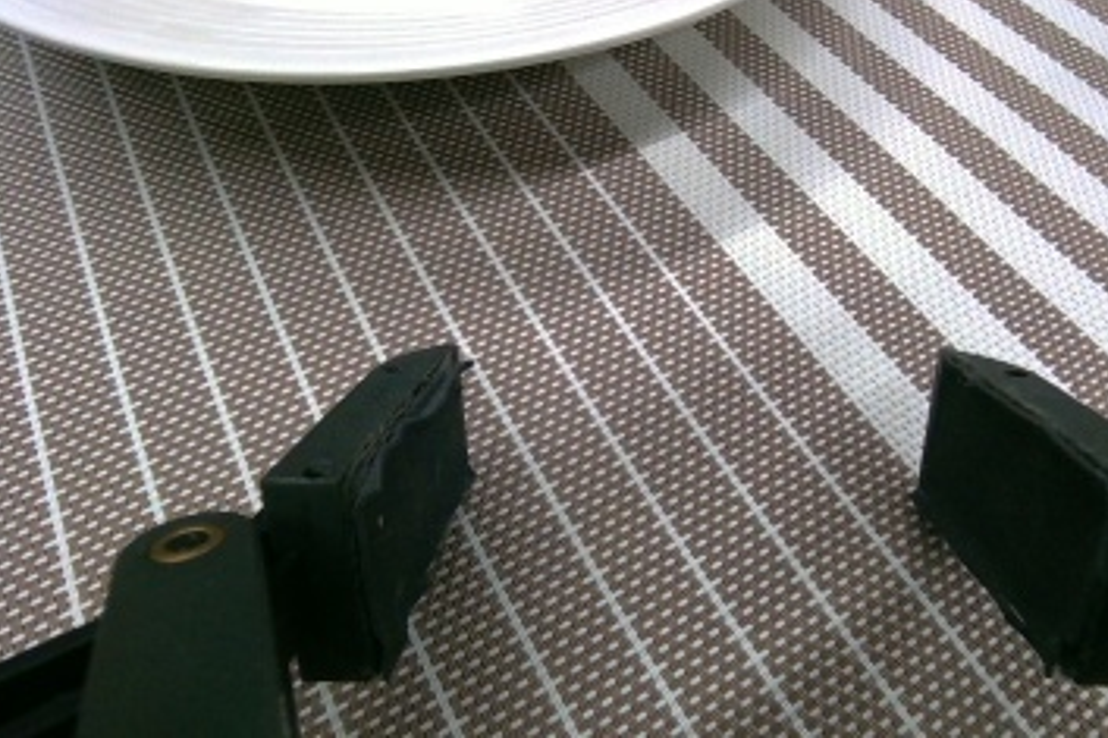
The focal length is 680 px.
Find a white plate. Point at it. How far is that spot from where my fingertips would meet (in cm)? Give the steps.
Where the fingertips would meet: at (698, 406), depth ≈ 11.4 cm
White plate: at (258, 32), depth ≈ 10.9 cm
Forward = object depth - fingertip depth = 10.9 - 11.4 = -0.5 cm
Right of the fingertips ≈ -7.1 cm
Down from the fingertips ≈ -6.0 cm
Total distance = √(forward² + right² + down²) = √((-0.5)² + (-7.1)² + (-6.0)²) = 9.3 cm
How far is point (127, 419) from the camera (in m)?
0.107
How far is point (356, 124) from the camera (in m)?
0.142
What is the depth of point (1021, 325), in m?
0.122
